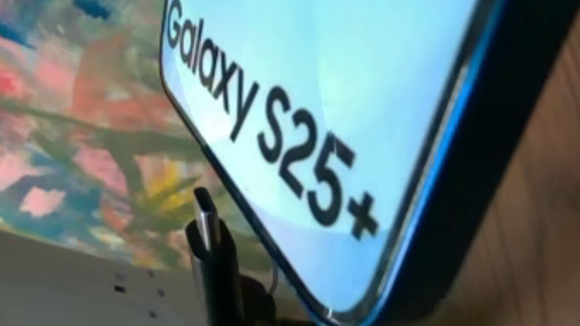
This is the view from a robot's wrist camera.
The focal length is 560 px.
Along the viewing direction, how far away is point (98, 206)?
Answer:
1.302 m
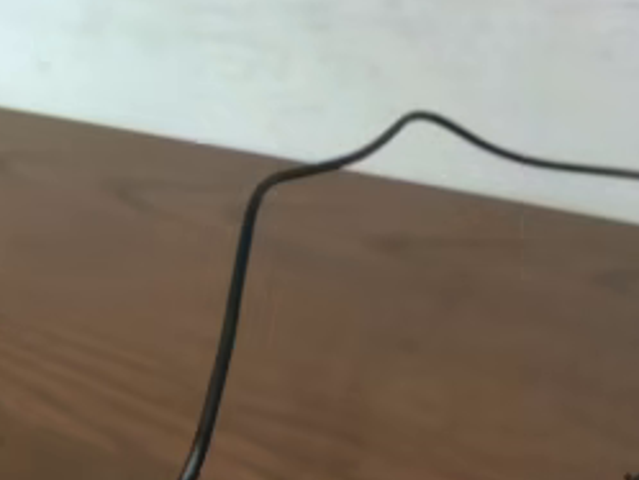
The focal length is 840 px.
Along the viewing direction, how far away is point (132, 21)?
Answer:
0.655 m
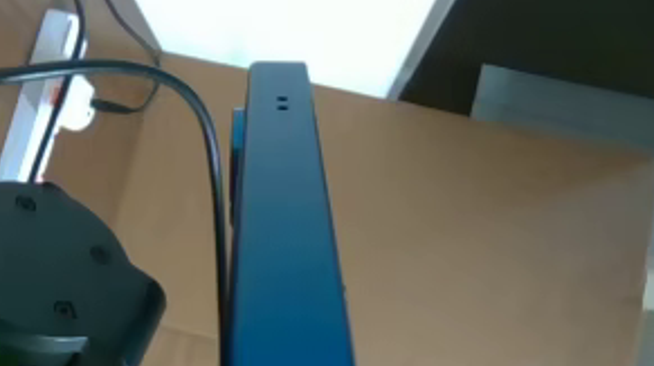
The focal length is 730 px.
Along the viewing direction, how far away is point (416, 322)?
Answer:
1.034 m
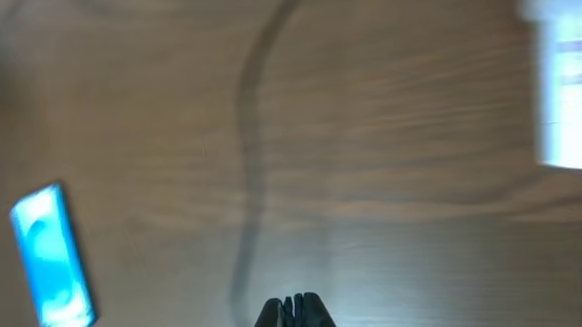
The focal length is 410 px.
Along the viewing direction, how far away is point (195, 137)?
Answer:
0.387 m
